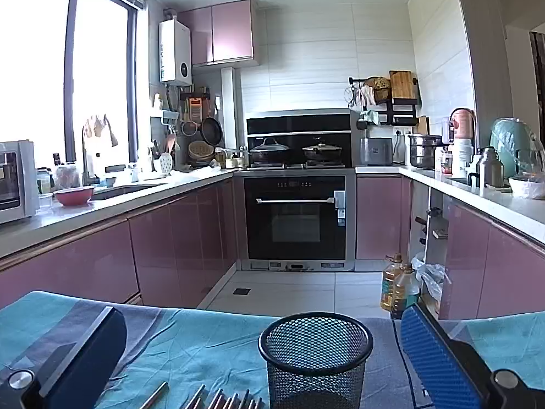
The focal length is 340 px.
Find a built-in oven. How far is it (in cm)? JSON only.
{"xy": [300, 223], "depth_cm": 250.5}
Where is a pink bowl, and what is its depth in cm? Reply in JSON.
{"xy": [73, 196], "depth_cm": 113.8}
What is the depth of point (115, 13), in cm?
201.8
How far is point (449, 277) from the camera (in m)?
1.27
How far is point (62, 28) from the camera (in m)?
1.52
